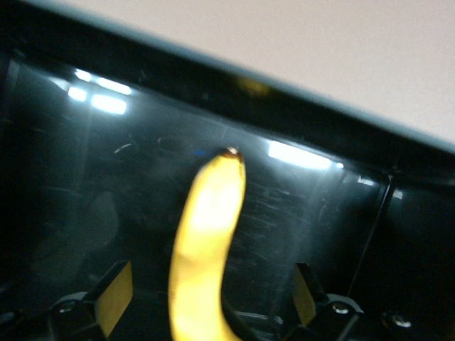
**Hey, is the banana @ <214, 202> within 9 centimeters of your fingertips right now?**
Yes

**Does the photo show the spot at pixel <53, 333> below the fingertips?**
Yes

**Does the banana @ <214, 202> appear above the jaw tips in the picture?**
Yes

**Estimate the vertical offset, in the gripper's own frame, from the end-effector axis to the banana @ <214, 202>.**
Up: 4.2 centimeters

